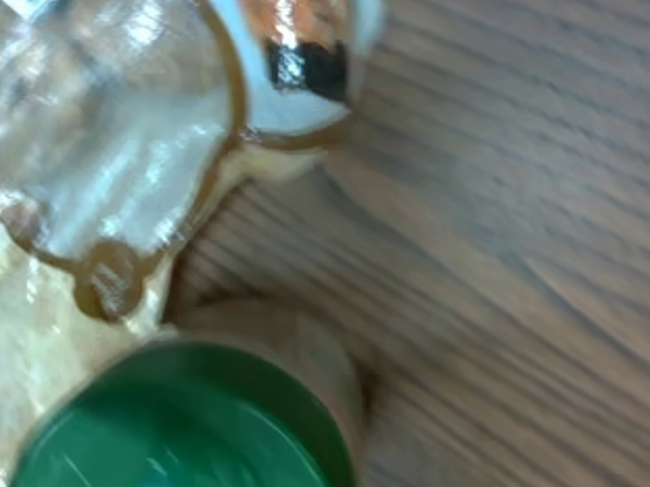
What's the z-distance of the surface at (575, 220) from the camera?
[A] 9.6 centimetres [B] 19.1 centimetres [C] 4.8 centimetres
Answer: [B] 19.1 centimetres
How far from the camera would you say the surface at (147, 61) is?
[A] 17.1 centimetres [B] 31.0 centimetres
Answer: [A] 17.1 centimetres
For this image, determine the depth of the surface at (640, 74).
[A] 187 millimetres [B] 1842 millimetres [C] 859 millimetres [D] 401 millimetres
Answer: [A] 187 millimetres
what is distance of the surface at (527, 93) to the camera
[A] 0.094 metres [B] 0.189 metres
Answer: [B] 0.189 metres
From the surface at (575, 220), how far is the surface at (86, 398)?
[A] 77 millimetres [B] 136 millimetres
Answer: [B] 136 millimetres
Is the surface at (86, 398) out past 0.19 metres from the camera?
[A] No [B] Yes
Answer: [A] No
